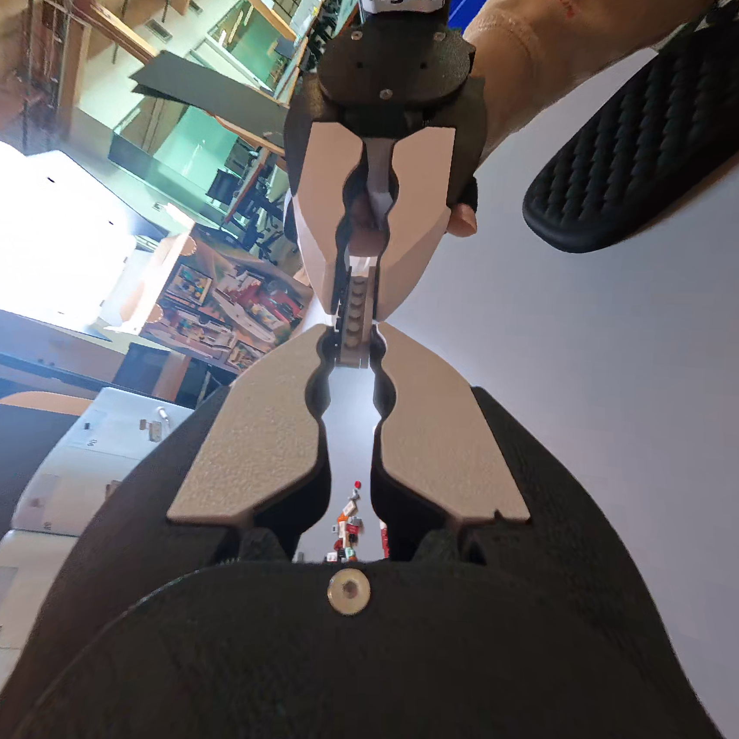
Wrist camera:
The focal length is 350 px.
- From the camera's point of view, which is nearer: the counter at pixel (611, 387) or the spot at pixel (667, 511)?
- It looks like the spot at pixel (667, 511) is nearer.
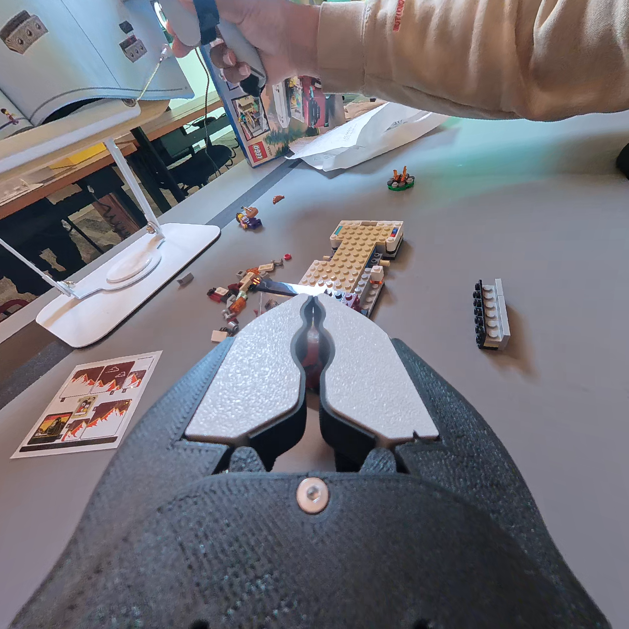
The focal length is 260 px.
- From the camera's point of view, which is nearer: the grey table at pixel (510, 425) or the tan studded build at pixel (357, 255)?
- It looks like the grey table is nearer.
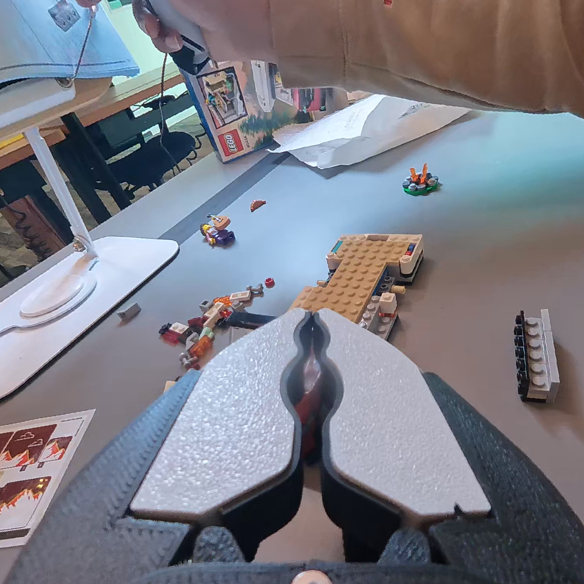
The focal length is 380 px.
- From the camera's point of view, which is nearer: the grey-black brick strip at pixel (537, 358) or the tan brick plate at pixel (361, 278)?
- It looks like the grey-black brick strip is nearer.
